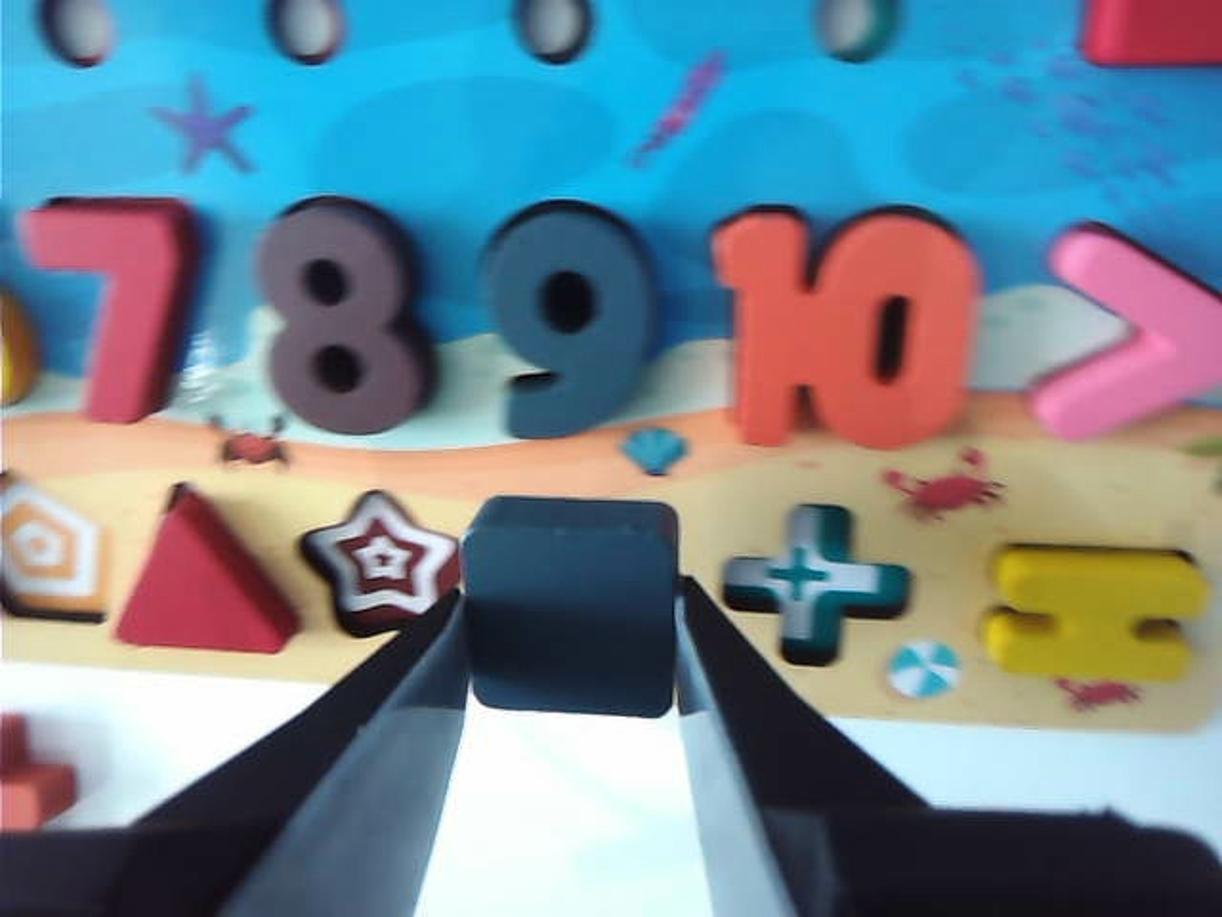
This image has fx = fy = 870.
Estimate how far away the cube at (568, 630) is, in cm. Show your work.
Physical size ≈ 3.2 cm
Edge pixels: (565, 713), (573, 499)
Apparent size = √((573 − 565)² + (713 − 499)²) = 214 px
Distance from the camera = focal length × physical size ÷ apparent size = 870 × 3.2 ÷ 214 = 13.0 cm
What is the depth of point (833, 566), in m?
0.162
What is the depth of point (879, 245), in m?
0.130
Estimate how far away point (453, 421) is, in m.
0.154
